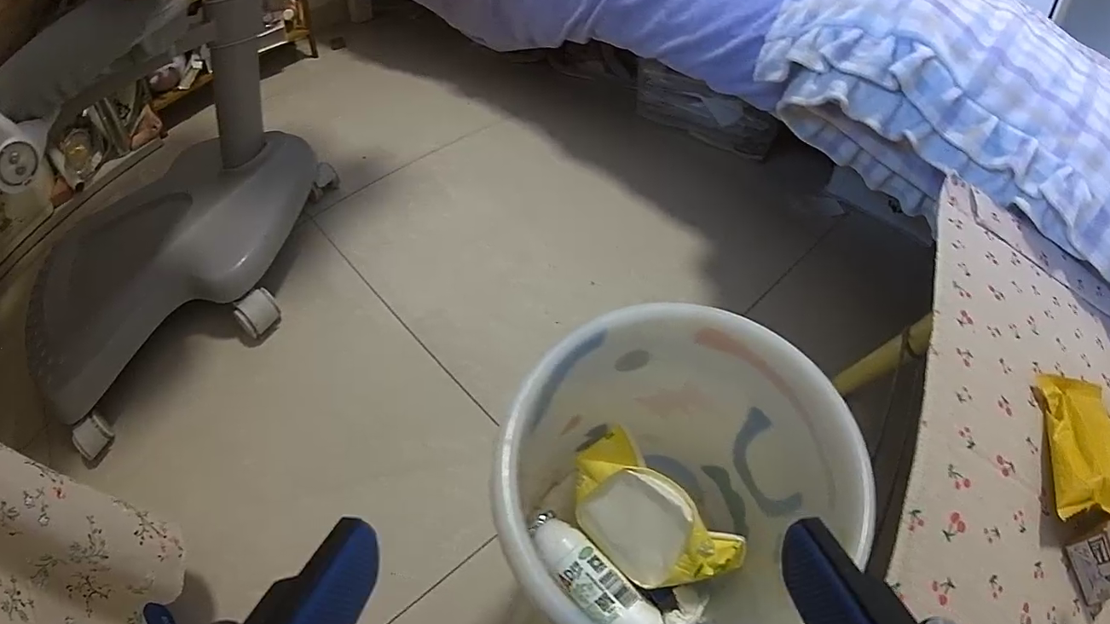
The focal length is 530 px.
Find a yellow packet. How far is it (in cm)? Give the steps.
Position in the image: (635, 513)
Edges: (577, 459), (708, 578)
Size in pixels = √((708 - 577)² + (578 - 459)²) = 177 px
Physical size ≈ 11.4 cm
Depth = focal length · physical size / size in pixels = 530 · 11.4 / 177 = 34.1 cm
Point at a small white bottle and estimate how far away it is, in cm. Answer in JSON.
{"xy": [583, 570], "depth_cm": 33.6}
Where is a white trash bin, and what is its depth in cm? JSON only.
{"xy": [720, 405], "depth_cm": 32.5}
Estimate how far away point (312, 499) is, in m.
0.51
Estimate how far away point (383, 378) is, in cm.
59.7
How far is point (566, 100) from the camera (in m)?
0.95
